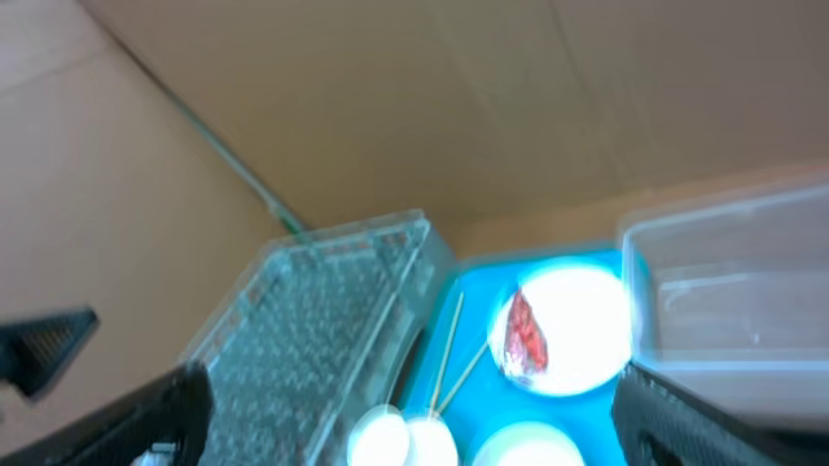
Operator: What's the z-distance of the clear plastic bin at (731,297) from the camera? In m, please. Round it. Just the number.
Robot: 0.45
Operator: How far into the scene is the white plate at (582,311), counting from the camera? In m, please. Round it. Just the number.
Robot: 0.54
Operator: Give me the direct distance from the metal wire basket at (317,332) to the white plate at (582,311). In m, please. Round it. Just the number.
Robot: 0.47
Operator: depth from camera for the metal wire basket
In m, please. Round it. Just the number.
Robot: 0.79
